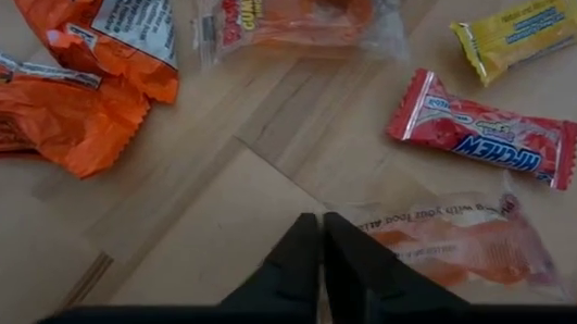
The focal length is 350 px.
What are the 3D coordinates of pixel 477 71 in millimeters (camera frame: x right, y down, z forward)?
(64, -31, 121)

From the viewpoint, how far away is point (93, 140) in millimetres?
96

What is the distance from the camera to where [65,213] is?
0.102 meters

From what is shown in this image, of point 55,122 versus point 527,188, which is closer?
point 55,122

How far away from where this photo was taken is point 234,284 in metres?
0.104

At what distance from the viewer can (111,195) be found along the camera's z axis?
0.344 feet

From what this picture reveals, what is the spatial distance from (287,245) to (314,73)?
6.4cm

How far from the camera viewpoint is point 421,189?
0.117 m

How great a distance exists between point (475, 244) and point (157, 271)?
95 mm

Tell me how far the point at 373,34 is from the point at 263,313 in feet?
0.355

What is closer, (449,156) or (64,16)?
(64,16)

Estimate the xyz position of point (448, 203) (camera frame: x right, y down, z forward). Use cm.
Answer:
(5.2, 1.4, 11.6)

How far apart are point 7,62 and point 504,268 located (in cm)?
15.9

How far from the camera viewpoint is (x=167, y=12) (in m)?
0.109

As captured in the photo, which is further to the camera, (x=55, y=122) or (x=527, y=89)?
(x=527, y=89)

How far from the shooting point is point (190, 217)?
0.348ft

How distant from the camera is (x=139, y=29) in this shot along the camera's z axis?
10.6 cm

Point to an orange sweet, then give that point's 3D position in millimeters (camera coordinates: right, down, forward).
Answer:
(473,238), at (56, 23, 106)
